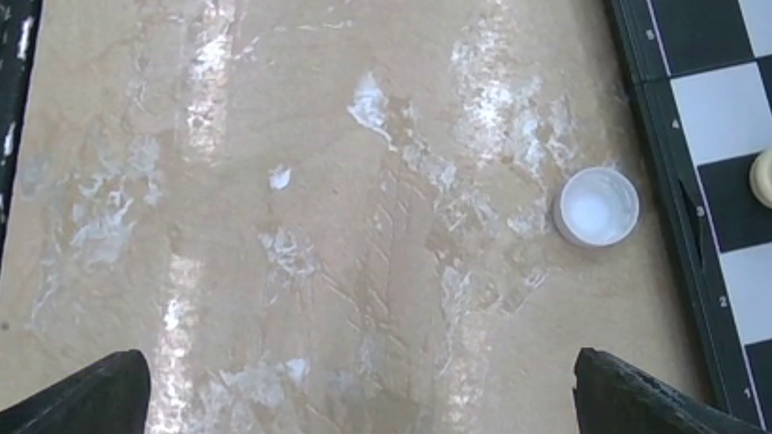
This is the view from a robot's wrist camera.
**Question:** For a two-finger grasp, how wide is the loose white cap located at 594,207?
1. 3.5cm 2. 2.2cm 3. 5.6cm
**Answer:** 1. 3.5cm

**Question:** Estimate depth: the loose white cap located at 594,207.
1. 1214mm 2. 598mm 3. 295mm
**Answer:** 3. 295mm

